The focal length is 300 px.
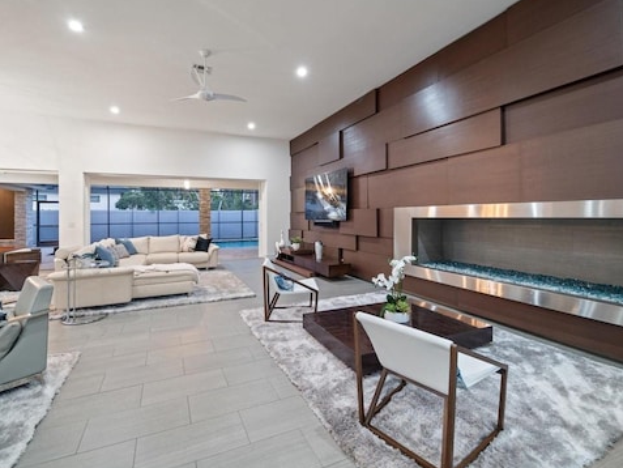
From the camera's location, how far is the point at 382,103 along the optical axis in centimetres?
536

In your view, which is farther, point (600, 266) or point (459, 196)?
point (459, 196)

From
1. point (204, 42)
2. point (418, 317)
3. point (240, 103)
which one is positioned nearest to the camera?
point (418, 317)

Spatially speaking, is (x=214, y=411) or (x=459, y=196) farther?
(x=459, y=196)

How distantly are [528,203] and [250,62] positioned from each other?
13.2ft

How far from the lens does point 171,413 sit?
1975mm

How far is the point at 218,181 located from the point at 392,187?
5673 mm

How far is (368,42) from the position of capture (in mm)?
4066

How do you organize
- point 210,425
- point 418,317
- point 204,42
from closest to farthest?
point 210,425 → point 418,317 → point 204,42

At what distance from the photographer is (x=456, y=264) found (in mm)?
4663

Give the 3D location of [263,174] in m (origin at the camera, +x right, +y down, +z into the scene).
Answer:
(-1.45, -1.74, 8.73)

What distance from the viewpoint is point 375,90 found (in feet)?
18.0

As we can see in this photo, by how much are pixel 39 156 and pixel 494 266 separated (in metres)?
9.10

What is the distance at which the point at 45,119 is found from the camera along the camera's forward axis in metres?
6.41

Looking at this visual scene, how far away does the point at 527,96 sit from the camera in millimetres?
3344

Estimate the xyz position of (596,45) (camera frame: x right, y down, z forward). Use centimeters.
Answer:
(250, -168, 285)

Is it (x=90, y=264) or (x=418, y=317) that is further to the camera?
(x=90, y=264)

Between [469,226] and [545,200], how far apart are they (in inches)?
53.9

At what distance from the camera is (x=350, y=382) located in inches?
92.7

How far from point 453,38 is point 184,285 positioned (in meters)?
5.08

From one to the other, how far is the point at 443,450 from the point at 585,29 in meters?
3.70

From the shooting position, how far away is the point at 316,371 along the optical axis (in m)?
2.50

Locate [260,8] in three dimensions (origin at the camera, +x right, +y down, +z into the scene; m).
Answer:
(-0.58, -2.51, 3.30)
